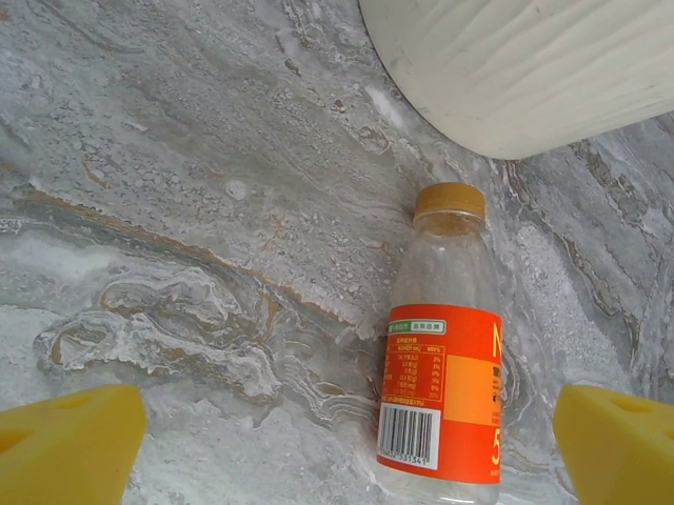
Checking: how far is point [137, 122] from my camera right now in cm? Just the number.

19.2

Depth of point [246, 93] from the viewer in cm? Just the number.

22.0

Not the pixel distance, the real one: how far is point [198, 309] from point [88, 415] in cm? Just the number.

11.9

